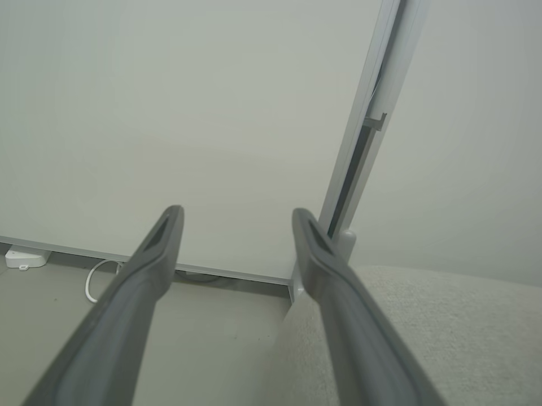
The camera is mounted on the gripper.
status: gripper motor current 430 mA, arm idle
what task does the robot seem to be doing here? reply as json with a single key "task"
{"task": "unclear, the gripper is open and not holding anything"}

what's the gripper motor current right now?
430 mA

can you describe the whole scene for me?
two grey gripper fingers reach in from the bottom, with nothing between them. behind them is a big plain white panel with a metal frame, and a pale, speckled rounded surface sits at the lower right. there's a grey floor below, with a white cable and a small white object near the panel's bottom edge.

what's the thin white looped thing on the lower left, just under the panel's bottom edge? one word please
cable

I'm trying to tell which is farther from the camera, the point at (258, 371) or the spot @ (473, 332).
The point at (258, 371).

